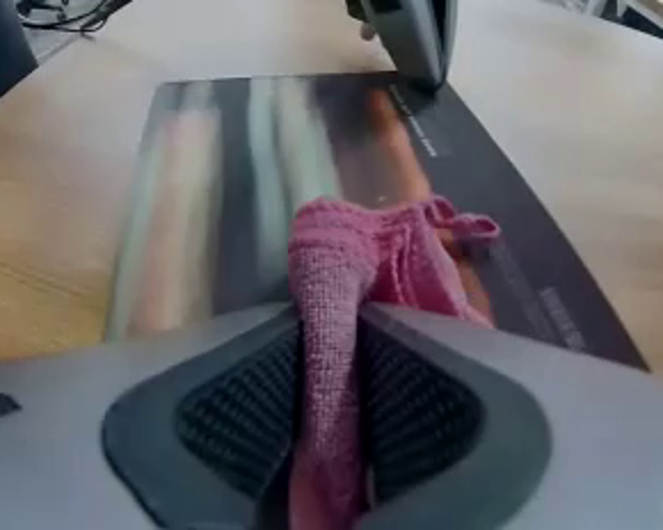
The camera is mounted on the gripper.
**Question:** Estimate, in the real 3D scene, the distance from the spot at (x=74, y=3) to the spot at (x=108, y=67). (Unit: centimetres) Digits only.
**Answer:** 283.1

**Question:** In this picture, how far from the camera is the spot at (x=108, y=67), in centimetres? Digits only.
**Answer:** 19.2

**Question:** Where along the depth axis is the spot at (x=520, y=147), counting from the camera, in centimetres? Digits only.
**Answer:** 18.3

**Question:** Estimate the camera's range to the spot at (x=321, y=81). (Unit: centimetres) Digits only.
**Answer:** 20.0

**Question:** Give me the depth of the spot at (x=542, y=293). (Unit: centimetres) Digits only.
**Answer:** 13.7

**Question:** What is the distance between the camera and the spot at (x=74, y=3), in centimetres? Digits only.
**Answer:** 166.8

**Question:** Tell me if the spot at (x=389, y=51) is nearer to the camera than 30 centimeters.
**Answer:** yes

